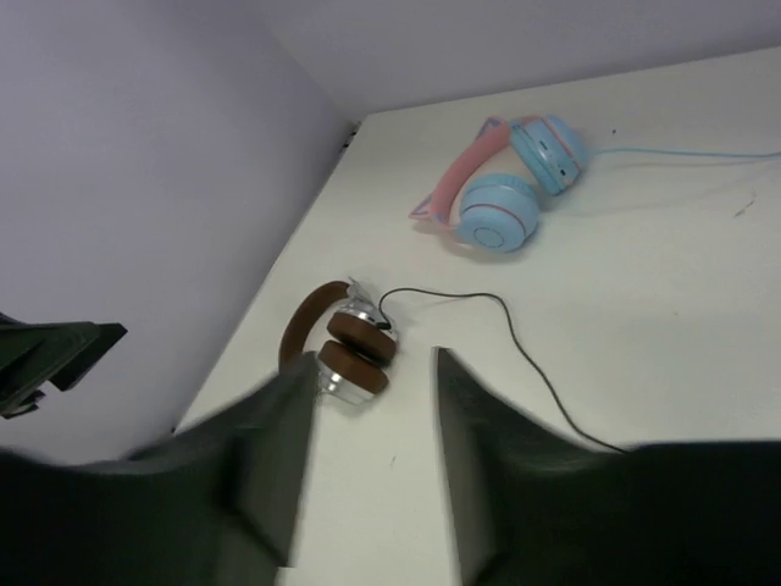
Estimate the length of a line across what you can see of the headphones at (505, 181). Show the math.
Actual span ~ 15.4 cm
Endpoints: (459, 239), (557, 118)
Apparent span = sqrt((557 - 459)**2 + (239 - 118)**2) = 156 px
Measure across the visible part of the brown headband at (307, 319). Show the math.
Actual span ~ 12.9 cm
Endpoints: (279, 354), (339, 281)
Apparent span = sqrt((339 - 279)**2 + (354 - 281)**2) = 94 px
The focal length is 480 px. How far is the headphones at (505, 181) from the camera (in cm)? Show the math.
Distance from the camera = focal length * actual span / apparent span = 480 * 15.4 / 156 = 47.4 cm
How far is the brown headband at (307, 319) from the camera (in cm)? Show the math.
Distance from the camera = focal length * actual span / apparent span = 480 * 12.9 / 94 = 65.9 cm
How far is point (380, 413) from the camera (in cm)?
52.1
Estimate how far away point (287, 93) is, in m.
0.863
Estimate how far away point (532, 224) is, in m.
0.480
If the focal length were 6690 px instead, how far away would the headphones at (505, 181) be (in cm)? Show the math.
Distance from the camera = focal length * actual span / apparent span = 6690 * 15.4 / 156 = 660.4 cm
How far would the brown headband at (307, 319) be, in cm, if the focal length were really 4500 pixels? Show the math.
Distance from the camera = focal length * actual span / apparent span = 4500 * 12.9 / 94 = 617.6 cm
